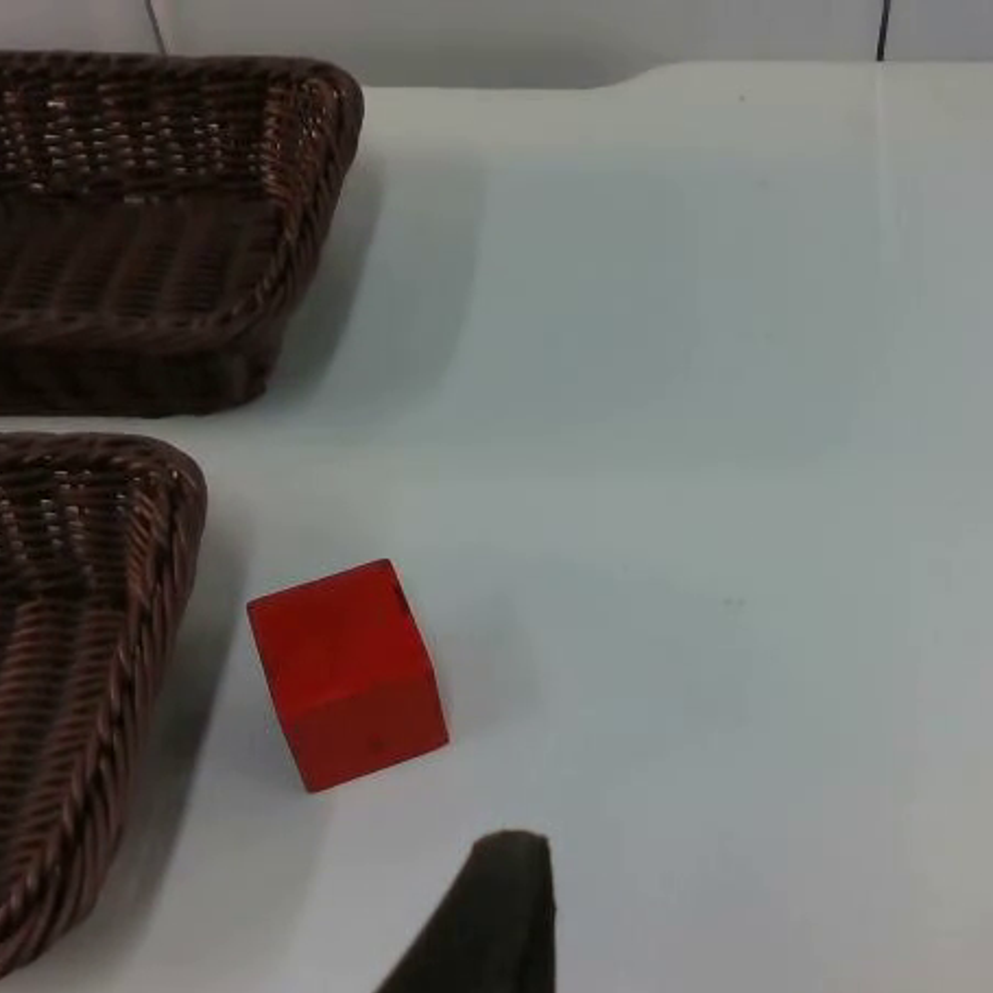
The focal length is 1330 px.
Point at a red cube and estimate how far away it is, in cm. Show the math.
Pixel: (348, 675)
Edge pixels: (318, 580), (381, 769)
Size in the image = √((381 - 318)² + (769 - 580)²) = 199 px
Real size ≈ 6.6 cm
Depth = focal length × real size / size in the image = 1330 × 6.6 / 199 = 44.1 cm
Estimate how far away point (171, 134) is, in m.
0.619
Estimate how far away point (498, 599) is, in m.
0.489
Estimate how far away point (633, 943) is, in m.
0.402
